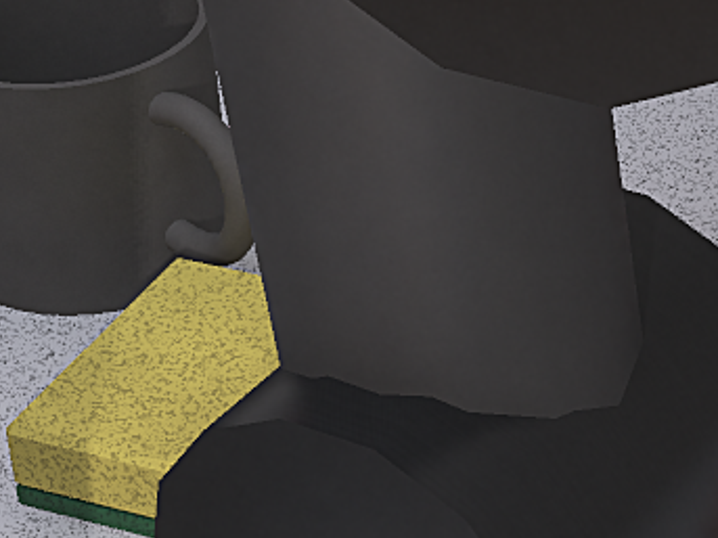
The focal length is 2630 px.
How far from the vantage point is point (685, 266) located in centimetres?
53.7

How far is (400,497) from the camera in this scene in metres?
0.481

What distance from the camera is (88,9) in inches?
32.24

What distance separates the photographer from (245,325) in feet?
2.369

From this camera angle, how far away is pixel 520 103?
0.469 meters

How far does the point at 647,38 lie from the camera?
27.0 cm

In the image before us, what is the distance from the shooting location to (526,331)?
0.488 m
